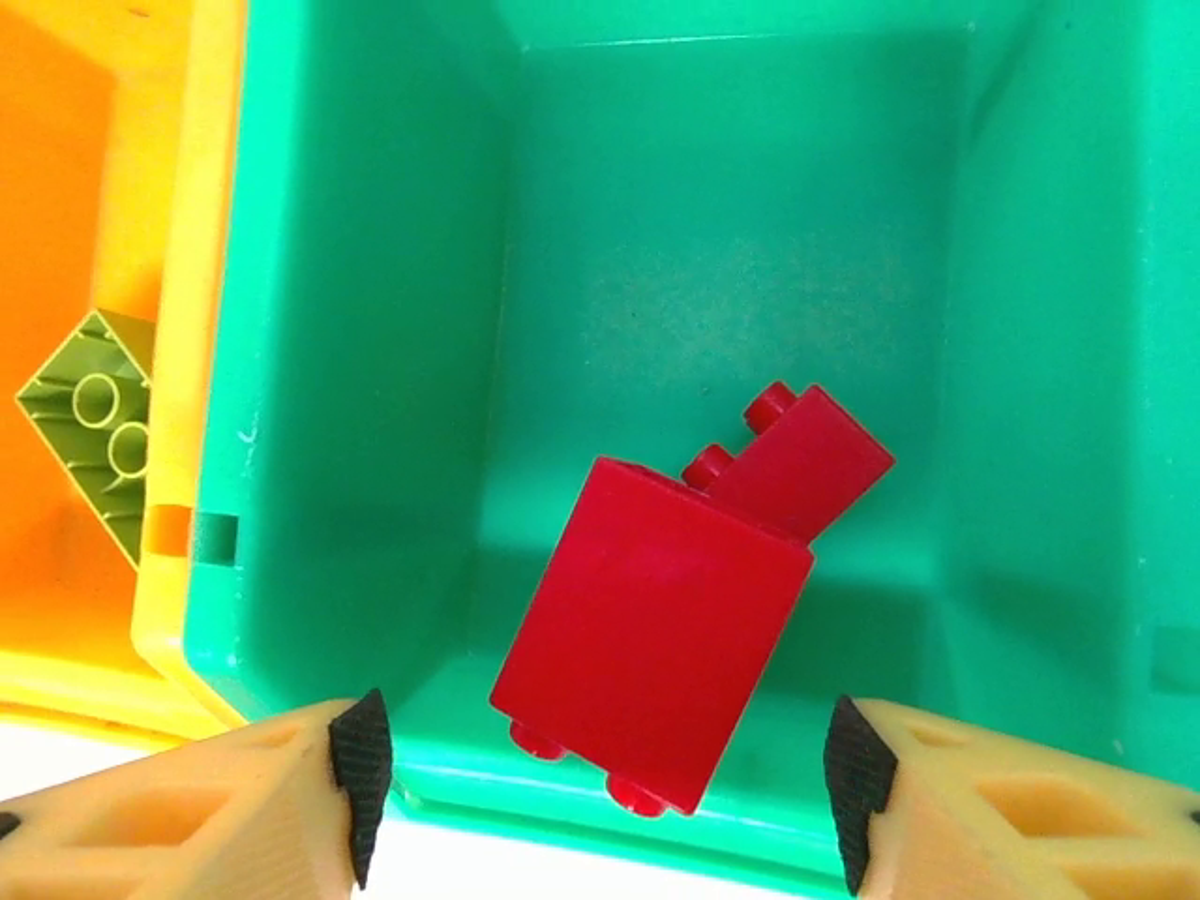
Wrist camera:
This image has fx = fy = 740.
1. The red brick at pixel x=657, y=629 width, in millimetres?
Approximately 33 millimetres.
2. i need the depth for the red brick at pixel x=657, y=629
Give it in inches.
Around 4.0 inches.
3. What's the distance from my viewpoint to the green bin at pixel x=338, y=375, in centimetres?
The depth is 11.1 centimetres.
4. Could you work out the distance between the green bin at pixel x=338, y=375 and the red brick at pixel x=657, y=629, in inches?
Roughly 2.4 inches.
